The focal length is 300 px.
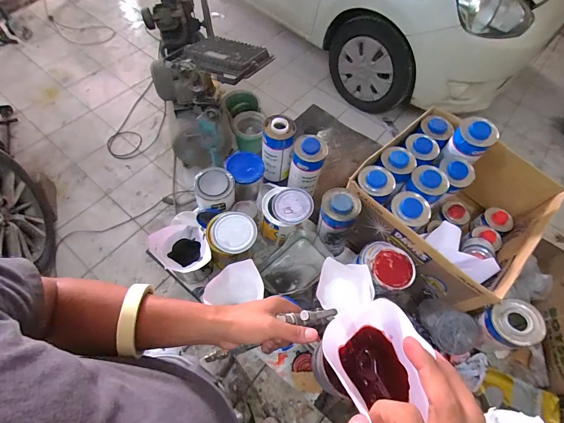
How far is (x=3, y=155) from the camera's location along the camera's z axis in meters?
1.38

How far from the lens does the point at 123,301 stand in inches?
15.19

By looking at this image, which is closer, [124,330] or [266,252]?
[124,330]

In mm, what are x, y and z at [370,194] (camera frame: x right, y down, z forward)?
(198, -39, 681)

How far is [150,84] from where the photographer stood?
2.11 m

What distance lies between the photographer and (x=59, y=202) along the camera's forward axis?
5.774ft

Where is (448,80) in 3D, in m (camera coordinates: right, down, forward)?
(1.003, -0.790, 1.824)

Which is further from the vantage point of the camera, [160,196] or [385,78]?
[385,78]

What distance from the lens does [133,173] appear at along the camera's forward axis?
1.88 metres

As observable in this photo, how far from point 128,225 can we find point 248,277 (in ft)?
4.02

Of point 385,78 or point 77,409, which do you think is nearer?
point 77,409

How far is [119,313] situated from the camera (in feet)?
1.25

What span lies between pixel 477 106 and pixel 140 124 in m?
2.42

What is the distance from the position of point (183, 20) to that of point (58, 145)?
113.5cm

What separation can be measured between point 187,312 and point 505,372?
29.58 inches

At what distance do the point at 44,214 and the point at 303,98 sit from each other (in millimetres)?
1840

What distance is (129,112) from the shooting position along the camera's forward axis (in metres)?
2.31

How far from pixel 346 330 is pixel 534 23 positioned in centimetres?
215.7

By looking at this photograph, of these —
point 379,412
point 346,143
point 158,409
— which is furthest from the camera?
point 346,143

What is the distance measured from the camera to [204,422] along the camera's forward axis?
12.73 inches

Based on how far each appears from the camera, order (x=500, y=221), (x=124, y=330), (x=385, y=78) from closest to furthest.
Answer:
(x=124, y=330) < (x=500, y=221) < (x=385, y=78)

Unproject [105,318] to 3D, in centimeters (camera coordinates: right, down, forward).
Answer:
(-21.8, 13.2, 37.5)

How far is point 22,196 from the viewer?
4.757 feet
